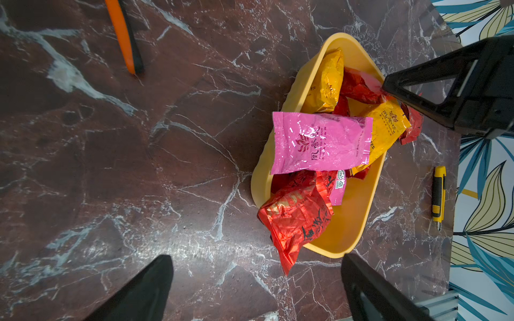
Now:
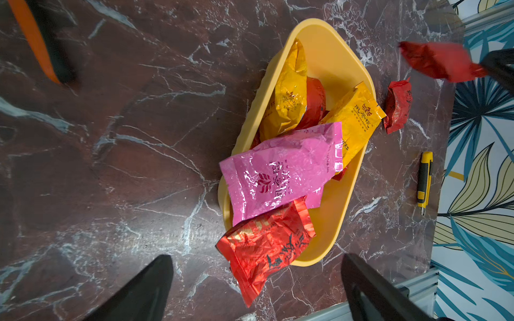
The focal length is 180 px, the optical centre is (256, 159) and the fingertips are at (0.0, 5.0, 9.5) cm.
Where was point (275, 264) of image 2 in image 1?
[309, 235]
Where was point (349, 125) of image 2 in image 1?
[377, 126]
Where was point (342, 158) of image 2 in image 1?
[369, 154]
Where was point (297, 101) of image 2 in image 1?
[332, 94]
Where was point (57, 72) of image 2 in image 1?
[135, 64]
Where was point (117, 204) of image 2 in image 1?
[164, 184]
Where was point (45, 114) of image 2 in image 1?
[117, 99]
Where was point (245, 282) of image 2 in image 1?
[280, 252]
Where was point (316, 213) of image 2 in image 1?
[338, 211]
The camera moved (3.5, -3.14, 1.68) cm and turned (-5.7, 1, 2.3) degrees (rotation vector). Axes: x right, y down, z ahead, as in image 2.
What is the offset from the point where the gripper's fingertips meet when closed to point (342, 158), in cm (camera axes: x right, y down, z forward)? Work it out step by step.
In image 1: (369, 154)
Lens distortion: small
With the camera's turn undone = (369, 154) rotated by (5.7, -1, -2.3) degrees = (365, 132)
Parallax in y = 132 − 158 = -26 px
Pixels from centre = 132 − 159 = -27 px
Depth = (focal length × move down − pixels from centre × move ahead) ÷ parallax = (180 × (-3.14) − (-27) × 1.68) ÷ (-26) = (-565.2 − (-45.36)) ÷ (-26) = -519.84 ÷ (-26) = 20.0 cm
Right of the camera = (x − centre x) × depth ÷ focal length = (342 − 256) × 20.0 ÷ 180 = 9.6 cm
Down from the camera = (y − centre y) × depth ÷ focal length = (158 − 159) × 20.0 ÷ 180 = -0.1 cm
From the fingertips = (right, down, depth) − fingertips = (9.6, -0.1, 20.0) − (0.0, 5.0, 9.5) = (9.6, -5.1, 10.5) cm
If I closed now, would that point be between the fingertips? no
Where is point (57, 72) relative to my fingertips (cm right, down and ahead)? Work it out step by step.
In image 1: (135, 64)
Lens distortion: small
With the camera's turn undone = (135, 64) rotated by (5.7, -1, -2.3) degrees = (119, 44)
Parallax in x = 119 − 57 = 62 px
Pixels from centre = 119 − 256 = -137 px
Depth = (focal length × move right − pixels from centre × move ahead) ÷ parallax = (180 × 3.5 − (-137) × 1.68) ÷ 62 = (630 − (-230.16)) ÷ 62 = 860.16 ÷ 62 = 13.9 cm
Right of the camera ≈ -15.4 cm
Down from the camera ≈ -6.3 cm
From the fingertips = (right, down, depth) − fingertips = (-15.4, -6.3, 13.9) − (0.0, 5.0, 9.5) = (-15.4, -11.3, 4.4) cm
If I closed now, would that point be between the fingertips? no
